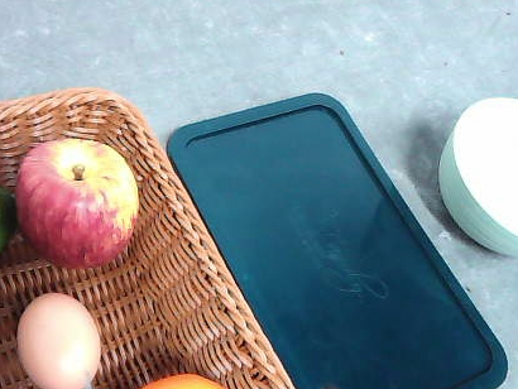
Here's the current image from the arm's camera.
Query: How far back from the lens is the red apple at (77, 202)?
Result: The camera is separated from the red apple at (77, 202) by 31 centimetres.
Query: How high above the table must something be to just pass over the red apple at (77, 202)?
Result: Measured up from the table, the highest point of the red apple at (77, 202) is at 8 centimetres.
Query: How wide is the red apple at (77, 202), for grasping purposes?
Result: The real-world width of the red apple at (77, 202) is close to 7 centimetres.
